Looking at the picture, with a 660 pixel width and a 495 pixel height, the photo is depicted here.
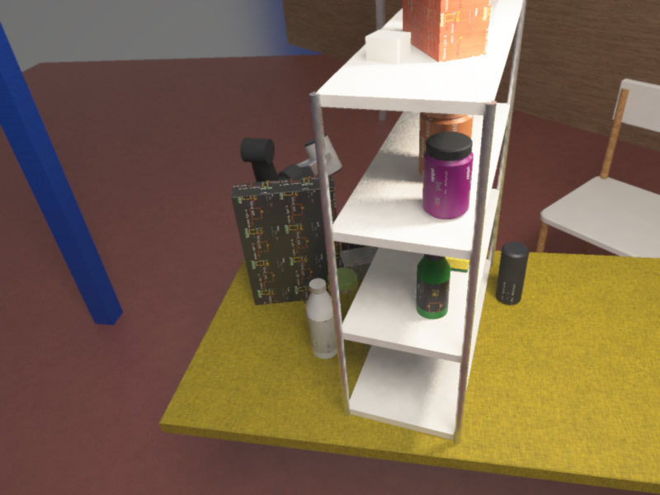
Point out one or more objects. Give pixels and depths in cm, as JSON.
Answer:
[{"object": "jar", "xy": [447, 175], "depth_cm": 65.9}, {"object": "block", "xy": [388, 46], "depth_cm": 65.0}, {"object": "bottle", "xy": [432, 286], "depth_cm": 78.0}]

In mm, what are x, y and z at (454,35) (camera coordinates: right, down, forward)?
(150, -255, 632)

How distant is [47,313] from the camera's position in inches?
95.09

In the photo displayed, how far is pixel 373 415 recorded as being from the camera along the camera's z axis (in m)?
0.91

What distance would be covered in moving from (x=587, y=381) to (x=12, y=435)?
1905mm

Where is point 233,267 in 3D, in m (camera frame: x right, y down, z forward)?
(-0.472, 0.099, 2.584)

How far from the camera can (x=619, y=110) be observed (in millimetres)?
1924

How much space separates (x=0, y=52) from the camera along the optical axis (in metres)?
1.66

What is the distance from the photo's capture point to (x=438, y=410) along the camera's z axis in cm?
90.5

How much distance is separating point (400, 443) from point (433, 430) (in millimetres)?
59

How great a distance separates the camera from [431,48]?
66.0cm

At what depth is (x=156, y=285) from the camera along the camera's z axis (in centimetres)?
251.8

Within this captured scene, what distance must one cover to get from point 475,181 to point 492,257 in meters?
0.48

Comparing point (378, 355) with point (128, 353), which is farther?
point (128, 353)

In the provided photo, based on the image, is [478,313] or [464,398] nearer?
[464,398]

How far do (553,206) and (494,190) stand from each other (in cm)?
97.5

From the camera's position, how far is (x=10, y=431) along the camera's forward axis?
6.234 ft
